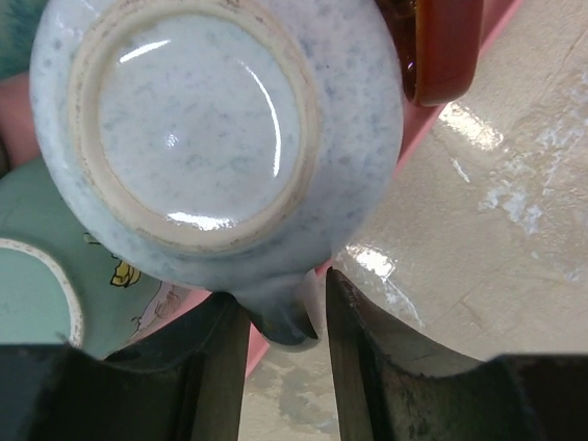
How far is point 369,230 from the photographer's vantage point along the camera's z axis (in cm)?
18.2

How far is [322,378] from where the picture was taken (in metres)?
0.21

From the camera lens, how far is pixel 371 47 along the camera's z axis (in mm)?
90

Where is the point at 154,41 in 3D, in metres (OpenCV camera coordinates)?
(-0.029, -0.037, 0.085)

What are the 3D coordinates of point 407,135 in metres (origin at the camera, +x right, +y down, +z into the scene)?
(0.044, -0.033, 0.160)

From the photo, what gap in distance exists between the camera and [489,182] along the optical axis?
6.82 inches

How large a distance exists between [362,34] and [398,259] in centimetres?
11.7

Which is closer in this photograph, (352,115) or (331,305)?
(352,115)

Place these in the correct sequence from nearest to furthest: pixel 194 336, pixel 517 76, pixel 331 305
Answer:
pixel 194 336 < pixel 331 305 < pixel 517 76

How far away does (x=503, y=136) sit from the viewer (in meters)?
0.17

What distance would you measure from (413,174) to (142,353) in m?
0.13

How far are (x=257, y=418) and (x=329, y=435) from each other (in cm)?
4.1

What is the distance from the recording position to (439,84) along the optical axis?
0.12m

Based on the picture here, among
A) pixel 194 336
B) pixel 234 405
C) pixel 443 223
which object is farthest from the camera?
pixel 443 223

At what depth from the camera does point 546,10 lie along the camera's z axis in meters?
0.15

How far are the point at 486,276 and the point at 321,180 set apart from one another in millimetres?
127

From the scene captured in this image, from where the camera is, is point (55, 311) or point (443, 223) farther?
point (443, 223)

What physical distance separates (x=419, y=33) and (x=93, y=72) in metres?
0.08

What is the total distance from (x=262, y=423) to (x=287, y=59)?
19.8 cm

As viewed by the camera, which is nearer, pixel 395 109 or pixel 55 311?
pixel 395 109

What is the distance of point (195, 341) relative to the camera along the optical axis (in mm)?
81

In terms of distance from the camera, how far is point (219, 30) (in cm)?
8.4

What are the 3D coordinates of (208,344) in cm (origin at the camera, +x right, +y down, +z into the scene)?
(-1.7, 2.4, 7.9)
